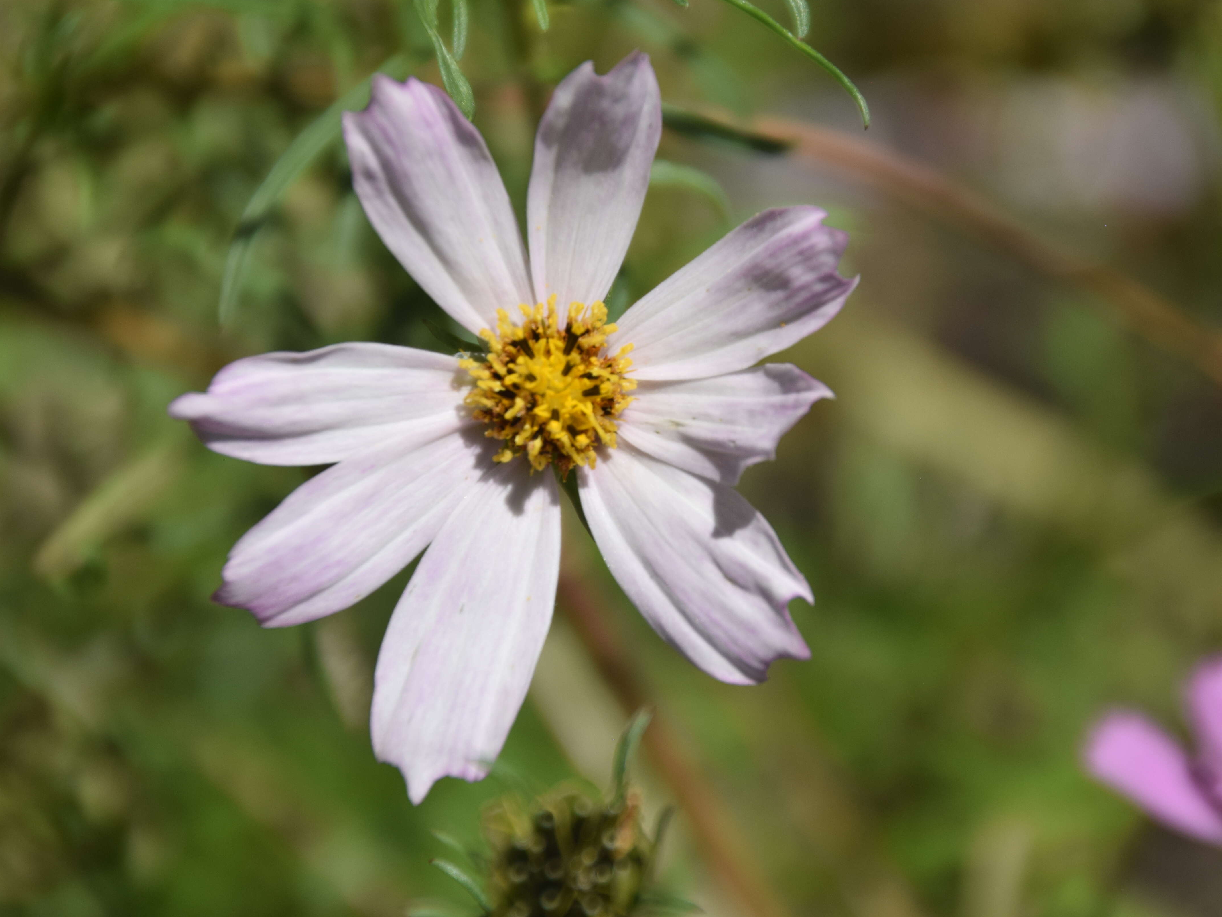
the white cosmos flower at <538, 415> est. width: 6 centimetres
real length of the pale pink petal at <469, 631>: 3 centimetres
